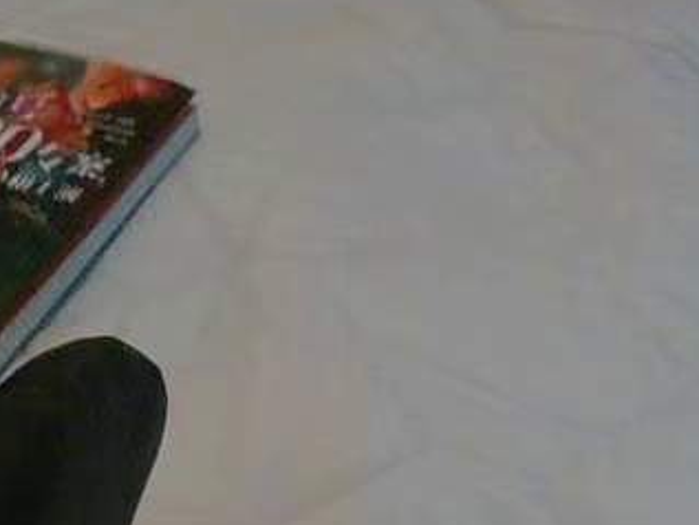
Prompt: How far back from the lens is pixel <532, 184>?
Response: Roughly 17.7 in from the viewpoint.

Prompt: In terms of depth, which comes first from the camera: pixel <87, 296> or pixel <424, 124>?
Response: Pixel <87, 296> is closer to the camera.

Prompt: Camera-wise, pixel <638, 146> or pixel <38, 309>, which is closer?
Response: The nearer one is pixel <38, 309>.

